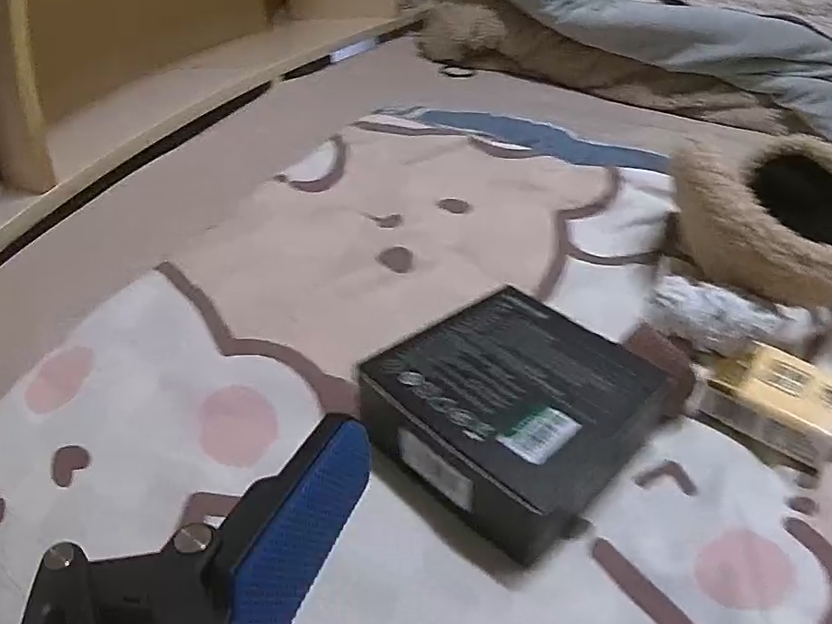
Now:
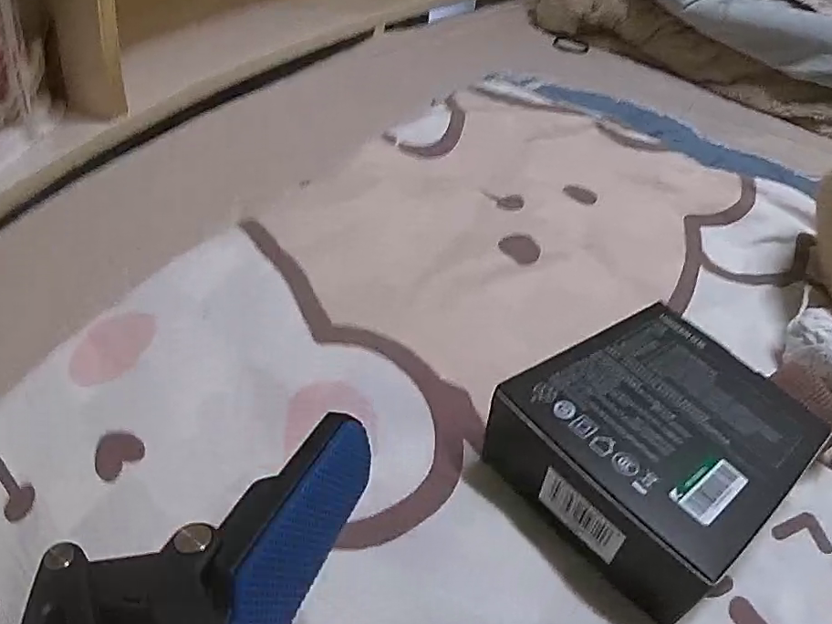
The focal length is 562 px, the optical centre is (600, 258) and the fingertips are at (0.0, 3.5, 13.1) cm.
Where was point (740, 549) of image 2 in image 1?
[592, 492]
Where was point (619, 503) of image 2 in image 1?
[460, 452]
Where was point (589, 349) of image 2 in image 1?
[438, 329]
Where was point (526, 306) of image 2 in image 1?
[401, 306]
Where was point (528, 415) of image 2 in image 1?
[382, 386]
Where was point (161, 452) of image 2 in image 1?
[104, 458]
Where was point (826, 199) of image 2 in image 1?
[675, 175]
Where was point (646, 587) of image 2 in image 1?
[498, 528]
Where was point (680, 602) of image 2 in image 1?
[536, 543]
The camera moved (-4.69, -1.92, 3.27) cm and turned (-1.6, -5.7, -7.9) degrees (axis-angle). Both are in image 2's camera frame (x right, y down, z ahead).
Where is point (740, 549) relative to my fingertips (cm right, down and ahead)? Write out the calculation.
Match in image 1: (592, 492)
Lens distortion: too large to triangulate
Estimated depth ≈ 15.5 cm
Right of the camera ≈ 4.4 cm
Down from the camera ≈ 9.1 cm
From the fingertips = (right, down, depth) - fingertips = (4.4, 9.1, 15.5) - (0.0, 3.5, 13.1) = (4.4, 5.6, 2.4) cm
Between the fingers? no
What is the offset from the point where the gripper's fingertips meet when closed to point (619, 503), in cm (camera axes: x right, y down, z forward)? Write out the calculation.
Match in image 1: (460, 452)
Lens distortion: too large to triangulate
Estimated depth ≈ 16.1 cm
Right of the camera ≈ 0.6 cm
Down from the camera ≈ 7.5 cm
From the fingertips = (right, down, depth) - fingertips = (0.6, 7.5, 16.1) - (0.0, 3.5, 13.1) = (0.6, 4.0, 3.0) cm
Between the fingers? no
